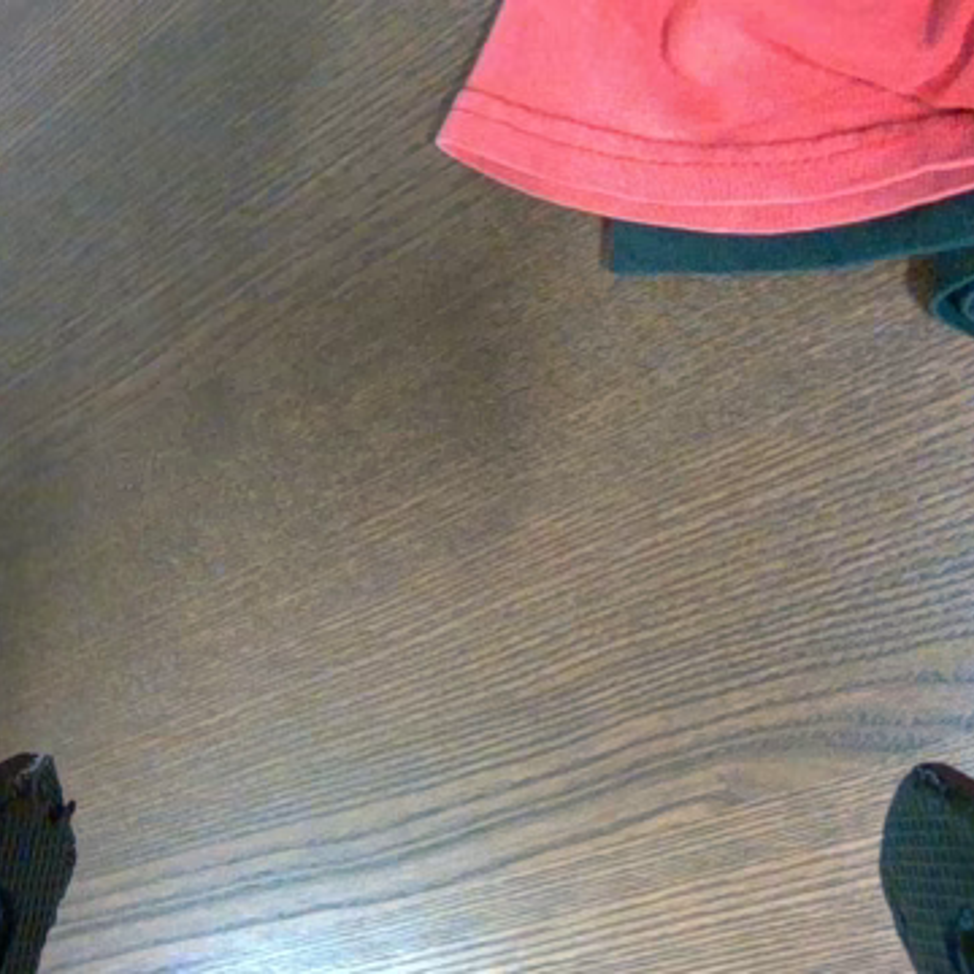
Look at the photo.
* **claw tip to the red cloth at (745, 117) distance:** 7 inches
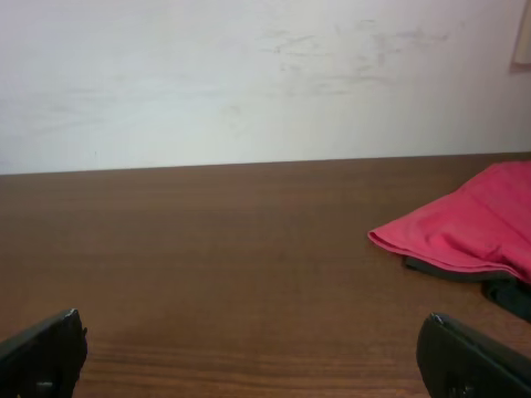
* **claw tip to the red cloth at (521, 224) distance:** 17 inches
